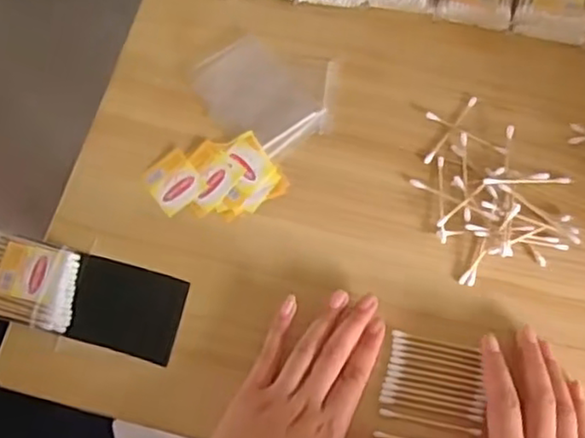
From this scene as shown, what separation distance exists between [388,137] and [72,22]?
941mm

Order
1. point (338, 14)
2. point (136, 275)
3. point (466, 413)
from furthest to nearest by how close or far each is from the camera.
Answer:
point (338, 14), point (136, 275), point (466, 413)

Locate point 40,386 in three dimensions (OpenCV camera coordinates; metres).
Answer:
(-0.180, 0.120, 0.480)

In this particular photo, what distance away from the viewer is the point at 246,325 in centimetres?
48.6

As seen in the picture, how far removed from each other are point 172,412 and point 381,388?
147mm

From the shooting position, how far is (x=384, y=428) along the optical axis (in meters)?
0.455

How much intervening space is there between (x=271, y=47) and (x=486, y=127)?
18.9cm

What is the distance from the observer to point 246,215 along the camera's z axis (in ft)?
1.675

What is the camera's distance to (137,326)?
489mm

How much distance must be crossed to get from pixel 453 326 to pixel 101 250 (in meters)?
0.268

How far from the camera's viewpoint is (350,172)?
517 mm

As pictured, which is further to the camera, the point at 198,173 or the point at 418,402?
the point at 198,173

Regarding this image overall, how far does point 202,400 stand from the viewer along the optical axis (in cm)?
46.9

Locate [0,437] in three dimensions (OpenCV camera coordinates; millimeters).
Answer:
(-212, 159, 490)

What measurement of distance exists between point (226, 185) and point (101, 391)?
0.176 metres

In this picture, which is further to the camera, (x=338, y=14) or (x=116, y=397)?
(x=338, y=14)

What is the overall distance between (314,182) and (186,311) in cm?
13.7

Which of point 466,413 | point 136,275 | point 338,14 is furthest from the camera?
point 338,14

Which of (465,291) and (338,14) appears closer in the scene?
(465,291)

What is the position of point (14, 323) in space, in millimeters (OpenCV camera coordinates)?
(-203, 76, 490)

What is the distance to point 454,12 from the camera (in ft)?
1.747

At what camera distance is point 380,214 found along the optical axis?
50.4cm

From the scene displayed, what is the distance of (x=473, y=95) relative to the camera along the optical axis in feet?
1.744
